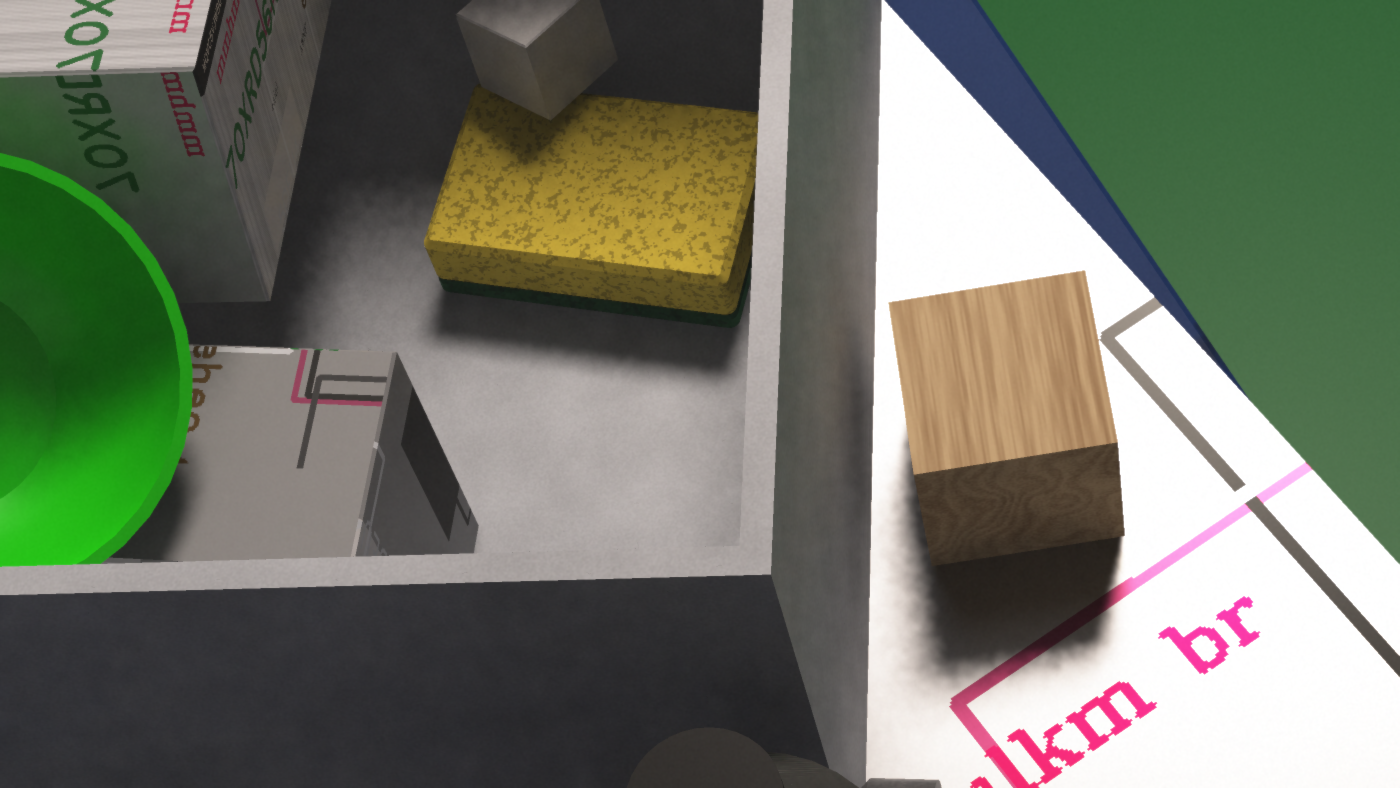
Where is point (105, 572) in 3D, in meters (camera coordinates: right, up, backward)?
(-0.121, -0.036, -0.624)

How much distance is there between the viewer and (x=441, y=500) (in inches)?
30.42

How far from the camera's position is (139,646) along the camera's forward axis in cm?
64.5

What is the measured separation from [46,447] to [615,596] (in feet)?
0.598

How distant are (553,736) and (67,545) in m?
0.125

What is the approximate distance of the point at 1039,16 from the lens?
6.237ft

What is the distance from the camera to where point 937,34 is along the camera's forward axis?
0.869m

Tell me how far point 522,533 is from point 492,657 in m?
0.166

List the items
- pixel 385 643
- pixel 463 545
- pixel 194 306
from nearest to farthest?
pixel 385 643 < pixel 463 545 < pixel 194 306

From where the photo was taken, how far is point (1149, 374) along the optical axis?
80.4 cm

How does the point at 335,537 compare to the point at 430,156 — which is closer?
the point at 335,537

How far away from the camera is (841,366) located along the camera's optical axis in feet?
2.424

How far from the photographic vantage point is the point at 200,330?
0.854 m

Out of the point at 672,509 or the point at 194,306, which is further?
the point at 194,306

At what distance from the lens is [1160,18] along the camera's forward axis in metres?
1.886

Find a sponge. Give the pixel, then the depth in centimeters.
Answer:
(601, 207), 82.4 centimeters

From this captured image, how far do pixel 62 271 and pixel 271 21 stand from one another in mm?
91

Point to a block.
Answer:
[537, 49]

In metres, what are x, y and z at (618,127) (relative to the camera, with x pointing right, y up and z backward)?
(-0.022, 0.073, -0.836)
